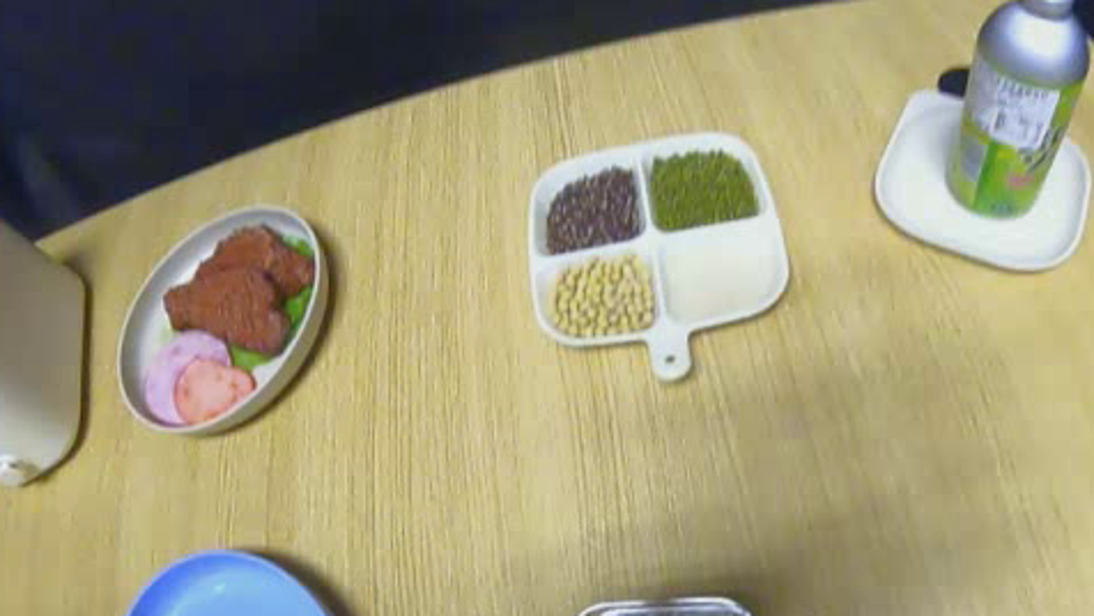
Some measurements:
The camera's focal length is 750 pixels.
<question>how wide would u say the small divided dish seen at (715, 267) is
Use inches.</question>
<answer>6.2 inches wide.</answer>
